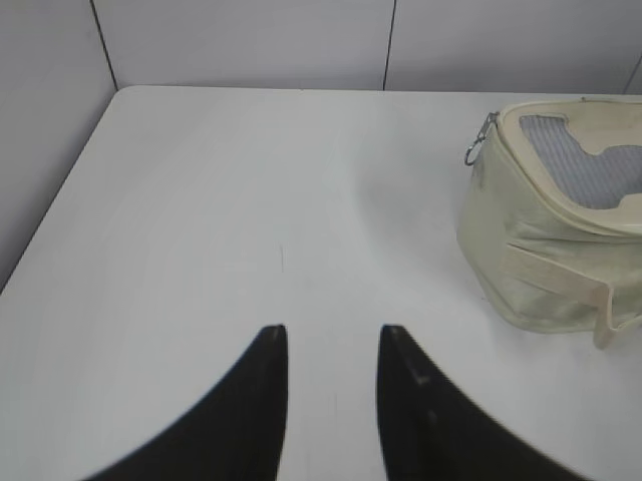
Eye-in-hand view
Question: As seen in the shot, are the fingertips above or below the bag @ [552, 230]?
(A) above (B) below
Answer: (B)

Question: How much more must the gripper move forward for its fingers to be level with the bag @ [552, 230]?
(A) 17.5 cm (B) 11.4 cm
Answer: (A)

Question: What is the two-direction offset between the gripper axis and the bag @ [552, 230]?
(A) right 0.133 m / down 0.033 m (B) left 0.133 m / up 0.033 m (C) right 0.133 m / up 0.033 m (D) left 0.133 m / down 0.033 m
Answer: (A)

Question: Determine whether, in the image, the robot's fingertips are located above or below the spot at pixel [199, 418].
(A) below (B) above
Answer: (B)

